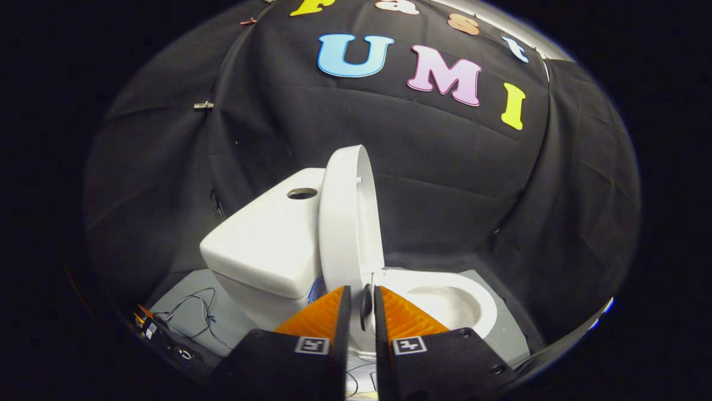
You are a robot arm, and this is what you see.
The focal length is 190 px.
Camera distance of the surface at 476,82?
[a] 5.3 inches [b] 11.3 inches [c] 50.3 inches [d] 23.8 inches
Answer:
d
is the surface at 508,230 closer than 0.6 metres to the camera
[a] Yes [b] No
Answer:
b
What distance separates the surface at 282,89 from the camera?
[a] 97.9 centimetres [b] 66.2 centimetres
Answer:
b
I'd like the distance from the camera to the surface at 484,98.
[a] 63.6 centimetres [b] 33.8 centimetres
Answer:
a
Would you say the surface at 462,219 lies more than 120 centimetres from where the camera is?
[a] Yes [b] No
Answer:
b
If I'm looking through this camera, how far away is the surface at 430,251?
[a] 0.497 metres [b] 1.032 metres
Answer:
b
